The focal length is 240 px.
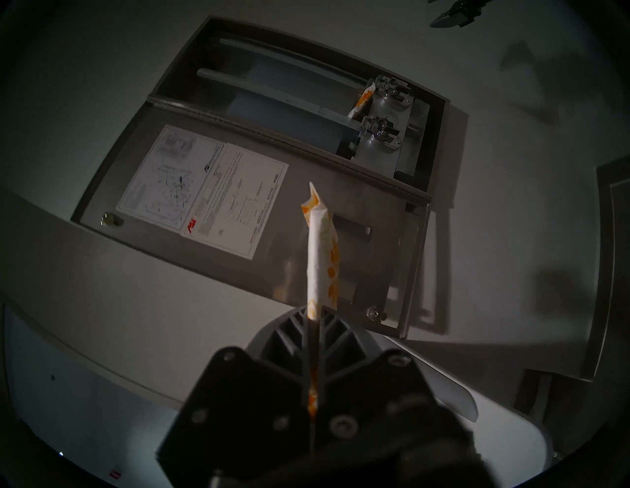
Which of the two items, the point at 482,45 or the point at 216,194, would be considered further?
the point at 482,45

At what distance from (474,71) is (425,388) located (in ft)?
3.191

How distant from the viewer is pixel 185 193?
42.7 cm

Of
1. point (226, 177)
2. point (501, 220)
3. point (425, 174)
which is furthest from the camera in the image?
point (501, 220)

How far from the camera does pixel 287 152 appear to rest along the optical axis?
1.604 ft

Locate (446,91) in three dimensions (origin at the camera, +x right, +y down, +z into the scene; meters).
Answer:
(0.382, -0.446, 0.619)

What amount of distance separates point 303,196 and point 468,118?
55.8 centimetres

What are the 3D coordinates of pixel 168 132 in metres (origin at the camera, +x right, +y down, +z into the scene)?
(-0.298, -0.229, 0.448)

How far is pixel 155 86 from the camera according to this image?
44.3cm

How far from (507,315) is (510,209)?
28.9 cm

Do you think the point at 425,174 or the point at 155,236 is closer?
the point at 155,236

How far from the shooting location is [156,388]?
2.174ft

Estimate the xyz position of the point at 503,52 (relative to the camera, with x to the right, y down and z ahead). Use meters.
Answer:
(0.582, -0.595, 0.554)

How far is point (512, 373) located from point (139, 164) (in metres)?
1.029

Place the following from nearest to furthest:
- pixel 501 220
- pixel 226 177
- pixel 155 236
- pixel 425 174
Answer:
pixel 155 236
pixel 226 177
pixel 425 174
pixel 501 220

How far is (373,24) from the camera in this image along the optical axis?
0.614 metres

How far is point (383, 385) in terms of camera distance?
0.068m

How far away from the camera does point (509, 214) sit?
60.0 centimetres

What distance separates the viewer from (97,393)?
822mm

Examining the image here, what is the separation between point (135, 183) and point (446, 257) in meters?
0.687

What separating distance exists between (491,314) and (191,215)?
2.380ft

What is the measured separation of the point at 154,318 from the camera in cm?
68.7
